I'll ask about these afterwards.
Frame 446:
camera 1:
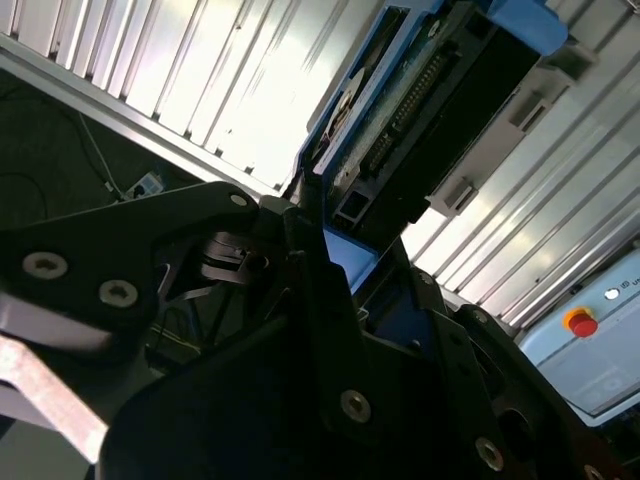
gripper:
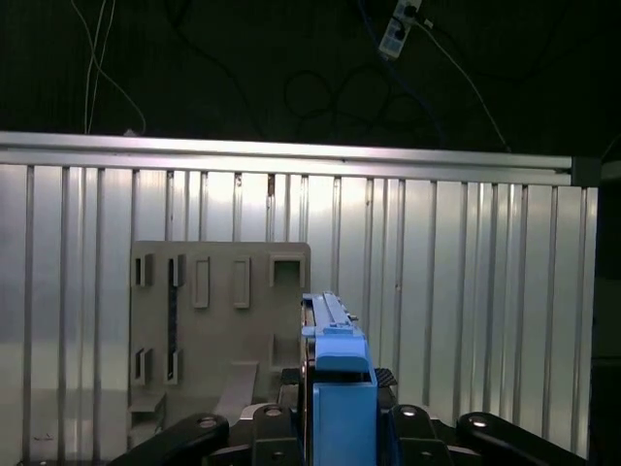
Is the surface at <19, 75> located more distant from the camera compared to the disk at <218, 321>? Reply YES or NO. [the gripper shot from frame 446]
YES

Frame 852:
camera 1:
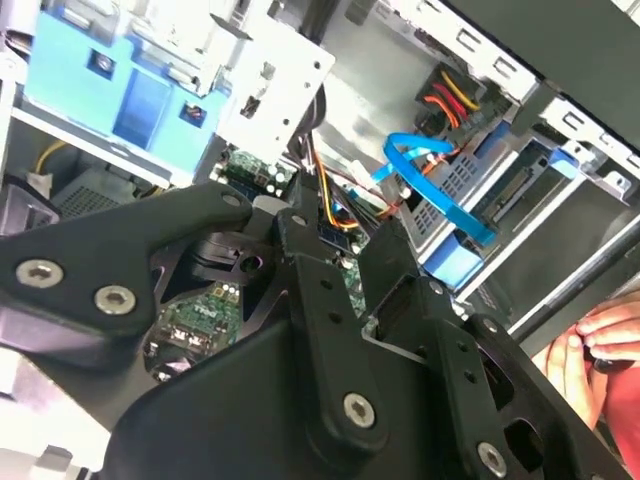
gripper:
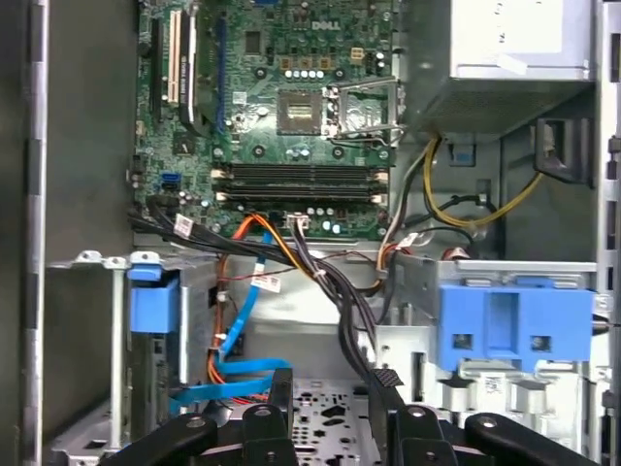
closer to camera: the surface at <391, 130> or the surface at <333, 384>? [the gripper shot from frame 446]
The surface at <333, 384>

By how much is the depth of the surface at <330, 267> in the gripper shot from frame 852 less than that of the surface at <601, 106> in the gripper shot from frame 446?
3.5 ft

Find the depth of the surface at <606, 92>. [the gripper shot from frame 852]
0.7 ft

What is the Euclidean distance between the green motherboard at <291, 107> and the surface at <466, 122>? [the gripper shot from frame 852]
0.5 ft

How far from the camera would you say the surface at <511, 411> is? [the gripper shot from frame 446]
1.6 ft

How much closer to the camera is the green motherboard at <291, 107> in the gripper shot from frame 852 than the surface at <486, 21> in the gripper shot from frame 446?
3.2 ft

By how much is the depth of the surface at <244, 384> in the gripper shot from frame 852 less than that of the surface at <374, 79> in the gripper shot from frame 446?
3.6 ft

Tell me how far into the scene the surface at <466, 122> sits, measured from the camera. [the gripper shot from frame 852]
1.0 ft

